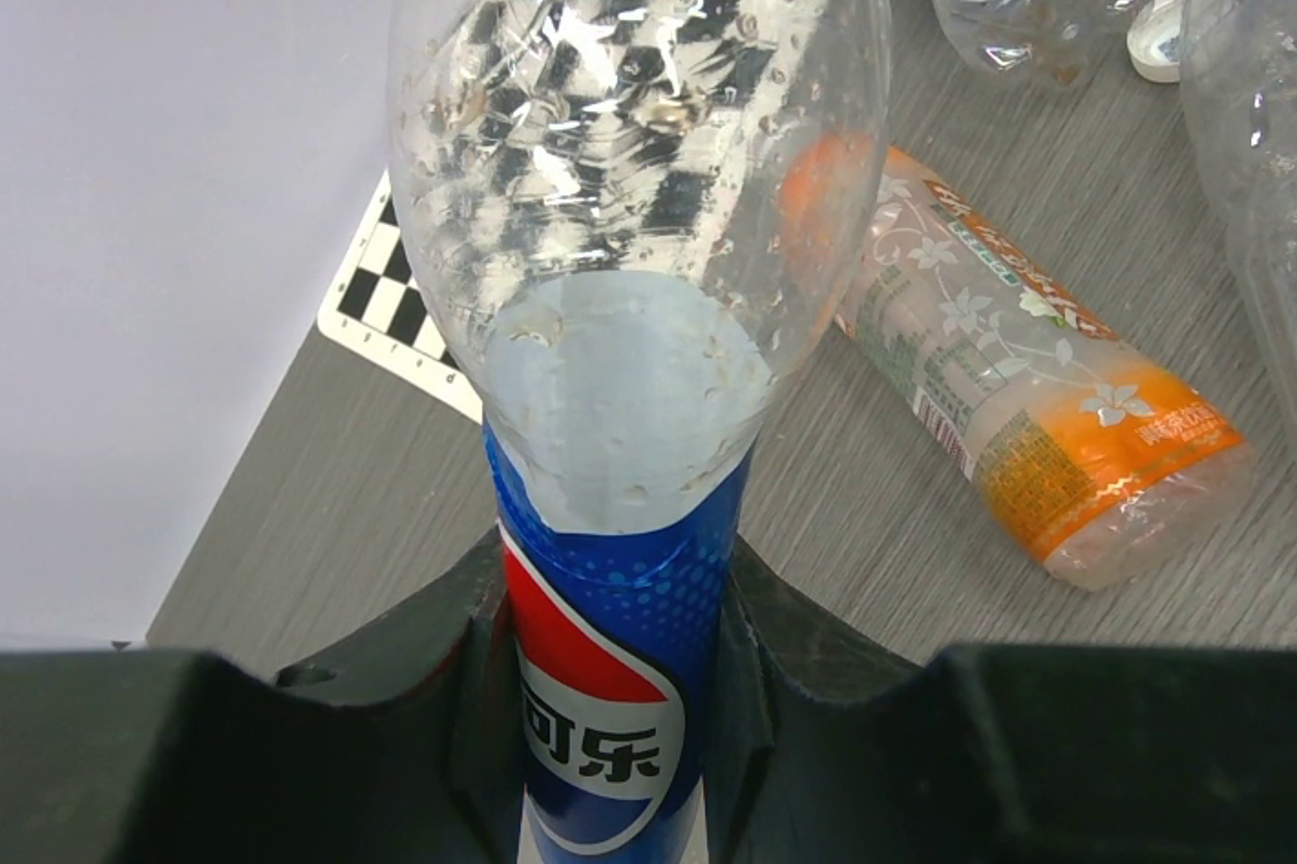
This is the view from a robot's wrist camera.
Looking at the bottle seen at (1102,457), how wide is it? Reply in plain English. From the image, the width of the bottle seen at (1102,457) is estimated at 6.0 cm.
Which is more close to camera, the bottle seen at (1102,457) or the small white cap seen at (1157,28)? Reply in plain English. Between the bottle seen at (1102,457) and the small white cap seen at (1157,28), the lens is nearest to the bottle.
Guess the length of the bottle seen at (1102,457). Reply in plain English. In real life, the bottle seen at (1102,457) is about 12.3 cm long.
How far are the small white cap seen at (1157,28) and the bottle seen at (1102,457) from each other? Reply in plain English. The small white cap seen at (1157,28) and the bottle seen at (1102,457) are 17.9 cm apart.
